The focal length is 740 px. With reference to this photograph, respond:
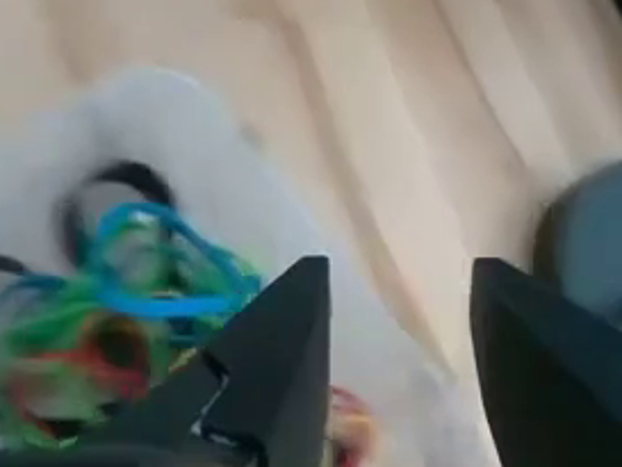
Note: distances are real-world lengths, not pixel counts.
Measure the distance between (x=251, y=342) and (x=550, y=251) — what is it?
12.53 inches

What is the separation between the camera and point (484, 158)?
15.79 inches

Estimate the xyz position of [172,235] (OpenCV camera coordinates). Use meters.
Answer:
(-0.055, 0.000, 0.303)

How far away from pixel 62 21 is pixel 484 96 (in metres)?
0.227

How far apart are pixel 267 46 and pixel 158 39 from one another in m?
0.056

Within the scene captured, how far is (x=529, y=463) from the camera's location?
86 mm

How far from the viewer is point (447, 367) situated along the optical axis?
35.3 cm

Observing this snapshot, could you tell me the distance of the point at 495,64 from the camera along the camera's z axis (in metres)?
0.426

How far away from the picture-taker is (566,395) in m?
0.076

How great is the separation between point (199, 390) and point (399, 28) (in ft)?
1.226

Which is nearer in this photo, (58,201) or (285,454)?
(285,454)

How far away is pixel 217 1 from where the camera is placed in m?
0.382

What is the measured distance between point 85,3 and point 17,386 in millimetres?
192

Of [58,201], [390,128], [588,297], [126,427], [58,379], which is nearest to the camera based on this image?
[126,427]

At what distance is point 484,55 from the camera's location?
1.399ft

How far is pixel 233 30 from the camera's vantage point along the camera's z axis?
1.240 ft

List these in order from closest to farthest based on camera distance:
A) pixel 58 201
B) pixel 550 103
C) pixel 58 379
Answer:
pixel 58 379, pixel 58 201, pixel 550 103

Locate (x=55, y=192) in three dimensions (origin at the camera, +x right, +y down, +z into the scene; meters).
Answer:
(-0.109, -0.018, 0.323)

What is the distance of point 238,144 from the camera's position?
358mm

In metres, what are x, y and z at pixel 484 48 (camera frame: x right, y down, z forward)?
(0.103, -0.109, 0.428)

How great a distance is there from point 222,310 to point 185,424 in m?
0.218

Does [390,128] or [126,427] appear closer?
[126,427]

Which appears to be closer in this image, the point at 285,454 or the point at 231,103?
the point at 285,454
